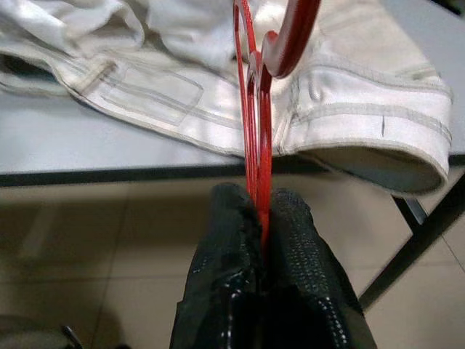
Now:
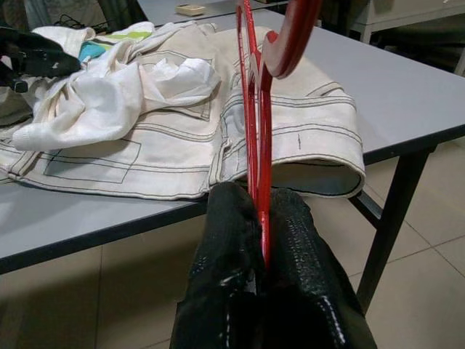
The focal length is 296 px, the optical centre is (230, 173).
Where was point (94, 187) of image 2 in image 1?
[149, 123]
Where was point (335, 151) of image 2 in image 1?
[423, 147]
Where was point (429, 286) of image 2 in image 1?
[444, 300]
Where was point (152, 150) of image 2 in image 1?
[214, 97]
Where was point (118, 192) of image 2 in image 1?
[173, 134]
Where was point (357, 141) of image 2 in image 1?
[447, 139]
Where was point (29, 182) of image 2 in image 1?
[89, 104]
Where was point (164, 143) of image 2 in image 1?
[227, 94]
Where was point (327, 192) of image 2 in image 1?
[392, 187]
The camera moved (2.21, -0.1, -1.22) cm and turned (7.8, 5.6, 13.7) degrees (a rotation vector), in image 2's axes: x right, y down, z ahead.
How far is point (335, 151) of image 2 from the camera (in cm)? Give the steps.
Match in image 1: (423, 147)
Lens distortion: small
With the camera's turn undone = (423, 147) rotated by (-7.8, -5.6, -13.7) degrees = (376, 149)
Shift in x = 376 - 335 = 41 px
Pixels from centre = 376 - 230 = 146 px
Depth = (focal length · move right - pixels from centre · move ahead) / shift = (296 · 2.21 - 146 · (-1.22)) / 41 = (654.16 - (-178.12)) / 41 = 832.28 / 41 = 20.3 cm
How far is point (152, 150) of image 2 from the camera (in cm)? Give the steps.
Match in image 1: (214, 97)
Lens distortion: small
With the camera's turn undone = (214, 97) rotated by (-7.8, -5.6, -13.7) degrees = (173, 147)
Shift in x = 173 - 152 = 21 px
Pixels from centre = 173 - 230 = -57 px
Depth = (focal length · move right - pixels from centre · move ahead) / shift = (296 · 2.21 - (-57) · (-1.22)) / 21 = (654.16 - 69.54) / 21 = 584.62 / 21 = 27.8 cm
